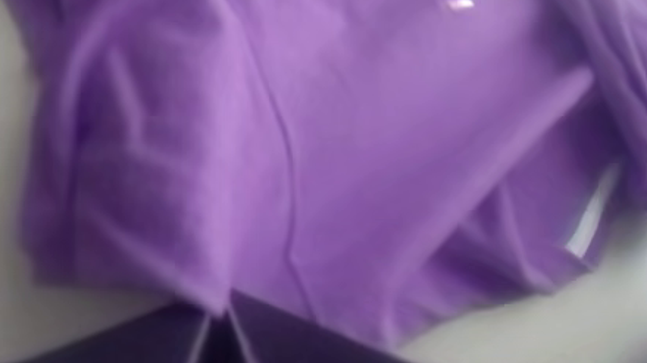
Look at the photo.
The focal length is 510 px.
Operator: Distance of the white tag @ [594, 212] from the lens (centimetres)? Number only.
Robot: 19.9
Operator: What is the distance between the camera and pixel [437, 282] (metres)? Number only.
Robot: 0.172
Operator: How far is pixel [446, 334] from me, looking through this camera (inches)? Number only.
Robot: 6.8
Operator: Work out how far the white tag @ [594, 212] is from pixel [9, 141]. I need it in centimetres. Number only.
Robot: 23.9
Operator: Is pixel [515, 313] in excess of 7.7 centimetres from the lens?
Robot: yes
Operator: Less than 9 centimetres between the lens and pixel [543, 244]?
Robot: no
